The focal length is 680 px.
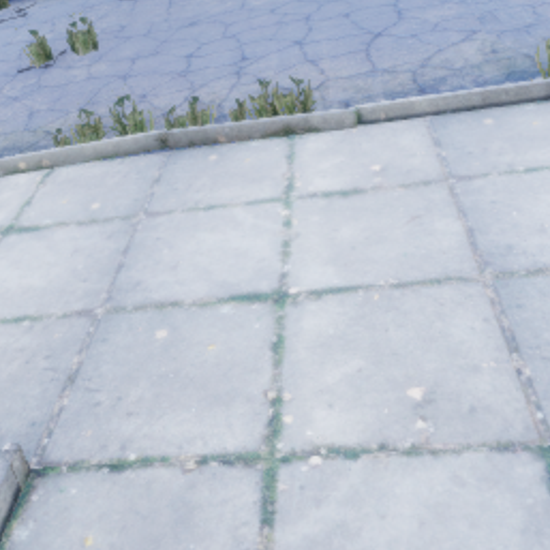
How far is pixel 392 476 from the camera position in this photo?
266cm

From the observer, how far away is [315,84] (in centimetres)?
601

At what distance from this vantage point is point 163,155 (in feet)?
17.4

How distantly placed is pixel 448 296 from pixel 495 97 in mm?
2233

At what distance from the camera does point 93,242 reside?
171 inches

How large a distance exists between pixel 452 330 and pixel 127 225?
7.34ft

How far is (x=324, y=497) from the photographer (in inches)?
103

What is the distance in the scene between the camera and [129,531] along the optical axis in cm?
263

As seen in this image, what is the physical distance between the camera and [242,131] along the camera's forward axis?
5217mm

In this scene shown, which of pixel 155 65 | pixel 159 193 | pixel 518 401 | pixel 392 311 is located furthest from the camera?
pixel 155 65

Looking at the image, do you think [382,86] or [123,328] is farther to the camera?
[382,86]

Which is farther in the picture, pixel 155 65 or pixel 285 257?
pixel 155 65

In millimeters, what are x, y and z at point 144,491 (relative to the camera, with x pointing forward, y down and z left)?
(2760, 796, 511)

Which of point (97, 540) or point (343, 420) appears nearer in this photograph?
point (97, 540)

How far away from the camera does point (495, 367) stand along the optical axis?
9.83 ft

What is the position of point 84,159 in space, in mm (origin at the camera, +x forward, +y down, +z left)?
(5425, -966, 1570)

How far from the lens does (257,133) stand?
17.1 feet

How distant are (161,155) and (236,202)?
1150 millimetres

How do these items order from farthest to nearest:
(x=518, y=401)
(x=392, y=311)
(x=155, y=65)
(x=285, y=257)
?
1. (x=155, y=65)
2. (x=285, y=257)
3. (x=392, y=311)
4. (x=518, y=401)

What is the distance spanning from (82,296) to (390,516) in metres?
2.12

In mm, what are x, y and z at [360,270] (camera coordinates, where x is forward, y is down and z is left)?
(3669, -52, -434)

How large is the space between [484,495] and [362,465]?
1.39 ft

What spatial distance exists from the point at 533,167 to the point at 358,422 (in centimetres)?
221
